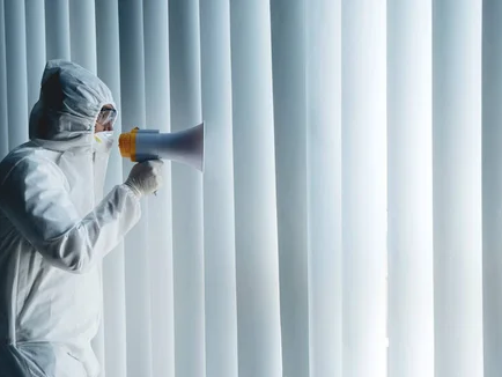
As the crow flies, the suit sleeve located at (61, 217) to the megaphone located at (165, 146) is 38 cm.
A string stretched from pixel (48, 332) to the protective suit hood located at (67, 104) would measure 68 cm.
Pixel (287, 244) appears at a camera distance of 287 cm.
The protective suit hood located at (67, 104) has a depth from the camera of 292 cm.
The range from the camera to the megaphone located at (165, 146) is 293 cm.
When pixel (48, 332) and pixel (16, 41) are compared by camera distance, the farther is pixel (16, 41).
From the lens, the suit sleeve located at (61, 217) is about 281 cm away.
